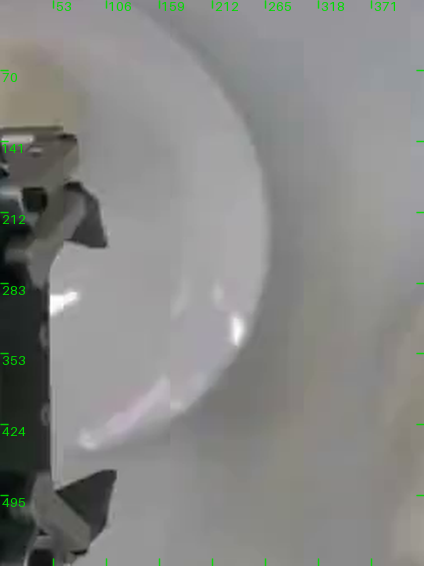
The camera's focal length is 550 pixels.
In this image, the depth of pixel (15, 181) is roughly 12.4 cm.
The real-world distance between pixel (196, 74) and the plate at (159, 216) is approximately 9.1 cm.
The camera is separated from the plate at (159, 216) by 37.6 cm.
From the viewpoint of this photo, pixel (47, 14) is 34.7 cm away.
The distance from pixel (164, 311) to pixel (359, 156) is 17.0 cm.
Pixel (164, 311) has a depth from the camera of 38.7 cm.
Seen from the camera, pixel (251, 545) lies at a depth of 43.2 cm.
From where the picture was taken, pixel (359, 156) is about 37.3 cm away.
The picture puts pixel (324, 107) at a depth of 36.7 cm.
